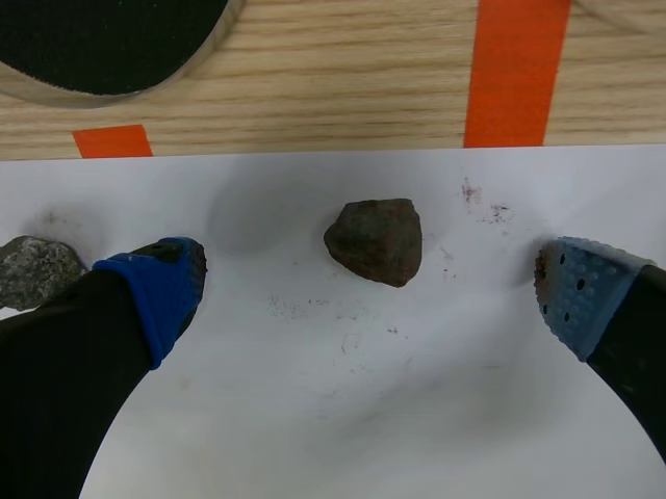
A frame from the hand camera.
**If the grey stone seen at (37, 267) drifted to the left in the image and the grey mineral seen at (376, 238) didn't move, would the two get closer horizontally?**
no

**In a mirror-image copy of this picture, where would the grey mineral seen at (376, 238) be relative to the grey stone seen at (37, 267): right or left?**
left

